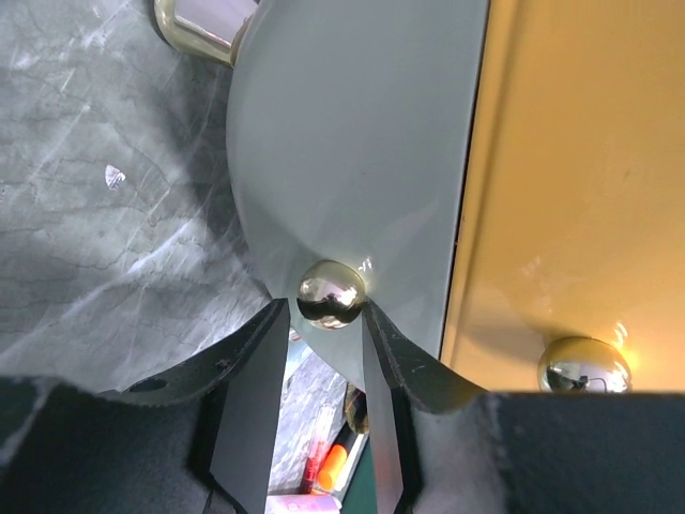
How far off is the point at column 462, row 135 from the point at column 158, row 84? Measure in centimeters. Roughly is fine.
Straight line: 9 cm.
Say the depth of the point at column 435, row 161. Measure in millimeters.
Maybe 105 mm.
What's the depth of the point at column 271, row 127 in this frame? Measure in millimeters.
The depth is 120 mm.
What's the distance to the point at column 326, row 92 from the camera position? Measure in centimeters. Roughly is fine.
Estimated at 11 cm.
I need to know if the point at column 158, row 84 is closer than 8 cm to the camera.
No
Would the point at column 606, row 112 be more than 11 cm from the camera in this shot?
No
